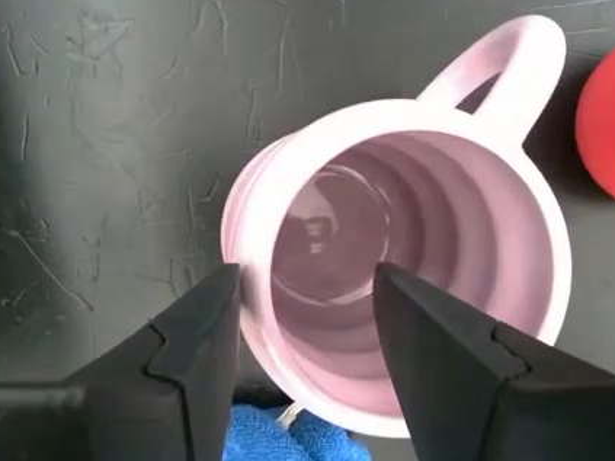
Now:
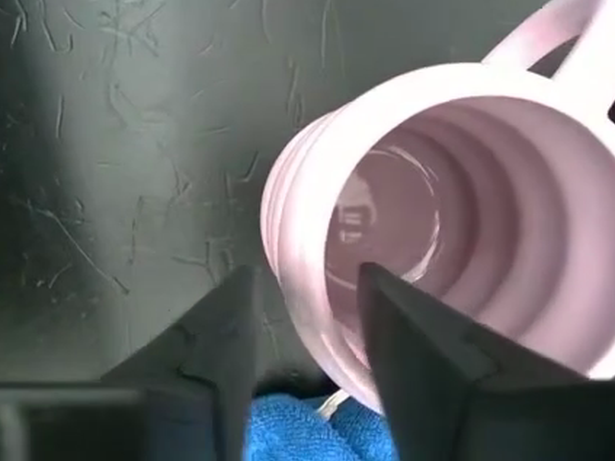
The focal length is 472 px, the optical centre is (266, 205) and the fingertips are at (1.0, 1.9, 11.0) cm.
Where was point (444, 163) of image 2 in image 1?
[390, 184]
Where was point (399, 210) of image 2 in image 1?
[354, 226]
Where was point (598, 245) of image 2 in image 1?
[521, 258]
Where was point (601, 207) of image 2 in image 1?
[522, 226]
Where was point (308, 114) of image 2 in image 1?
[267, 136]
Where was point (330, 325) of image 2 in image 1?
[281, 338]
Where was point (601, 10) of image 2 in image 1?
[516, 53]
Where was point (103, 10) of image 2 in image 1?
[69, 36]
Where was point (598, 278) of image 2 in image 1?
[522, 288]
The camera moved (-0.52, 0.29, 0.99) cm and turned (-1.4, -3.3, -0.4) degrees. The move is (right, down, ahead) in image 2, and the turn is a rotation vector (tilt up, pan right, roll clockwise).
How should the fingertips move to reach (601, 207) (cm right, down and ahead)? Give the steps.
In image 1: (522, 226)
Lens distortion: small
Corrected for the turn = (522, 226) rotated by (1.4, 3.3, 0.4) degrees = (558, 217)
Disparity in x = 558 - 601 = -43 px
Pixels from centre = 558 - 266 = 292 px
Depth = (focal length · move right - pixels from centre · move ahead) / disparity = (472 · (-0.52) - 292 · 0.99) / (-43) = (-245.44 - 289.08) / (-43) = -534.52 / (-43) = 12.4 cm
Right of the camera = (x - centre x) · depth / focal length = (601 - 266) · 12.4 / 472 = 8.8 cm
Down from the camera = (y - centre y) · depth / focal length = (207 - 205) · 12.4 / 472 = 0.1 cm
Offset = (right, down, depth) - fingertips = (8.8, 0.1, 12.4) - (1.0, 1.9, 11.0) = (7.8, -1.8, 1.4) cm
If I closed now, would that point be between the fingertips? no
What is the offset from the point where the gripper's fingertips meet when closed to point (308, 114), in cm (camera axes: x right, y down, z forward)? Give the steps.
In image 1: (267, 136)
Lens distortion: small
Corrected for the turn = (267, 136) rotated by (1.4, 3.3, 0.4) degrees = (295, 124)
Disparity in x = 295 - 308 = -13 px
Pixels from centre = 295 - 266 = 29 px
Depth = (focal length · move right - pixels from centre · move ahead) / disparity = (472 · (-0.52) - 29 · 0.99) / (-13) = (-245.44 - 28.71) / (-13) = -274.15 / (-13) = 21.1 cm
Right of the camera = (x - centre x) · depth / focal length = (308 - 266) · 21.1 / 472 = 1.9 cm
Down from the camera = (y - centre y) · depth / focal length = (114 - 205) · 21.1 / 472 = -4.1 cm
Offset = (right, down, depth) - fingertips = (1.9, -4.1, 21.1) - (1.0, 1.9, 11.0) = (0.9, -6.0, 10.1) cm
If I closed now, would that point be between the fingertips? no
